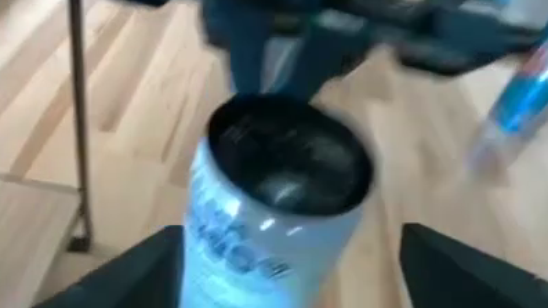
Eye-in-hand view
> Find the distance between the point at (175, 223) and the point at (300, 94). (in centimetres)
15.2 cm
> Is the point at (231, 68) more remote from the camera than the point at (224, 272)? (Y/N)
Y
> What's the depth to the point at (300, 94)? (in centimetres)
19.2 cm
